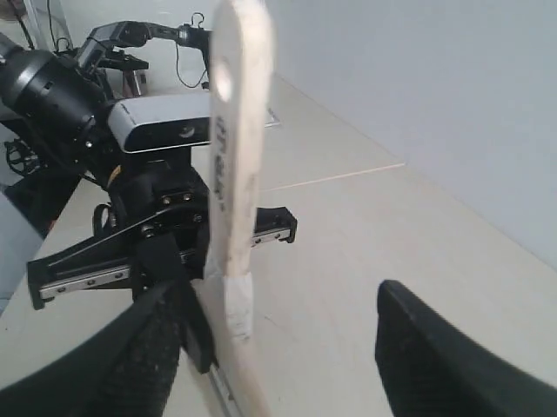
So how far away from us is the surface at [47, 225] in this picture? Round it. Say it as you would aloud.
One hundred nineteen centimetres
Less than 20 centimetres from the camera: is that where the surface at [381, 272] is? Write 1 for yes and 0 for no.
0
Range to the surface at [439, 164]? Round it. Say it as you would aloud.
Seventy-five centimetres
Estimate the distance between the camera and the surface at [533, 368]. Round it. Say it as you would aloud.
Forty centimetres
does the camera sit more than 40 centimetres from the surface at [399, 210]
Write 1 for yes and 0 for no.
1
How much is the distance from the surface at [533, 368] to the surface at [399, 210]? Round it. Say it as you would aloud.
Thirty-three centimetres
Distance from the surface at [439, 164] to the surface at [381, 272]? Round it. Say it as you would aloud.
Twenty-eight centimetres
Depth reading at the surface at [67, 227]? Round it. Say it as you would aloud.
Eighty centimetres
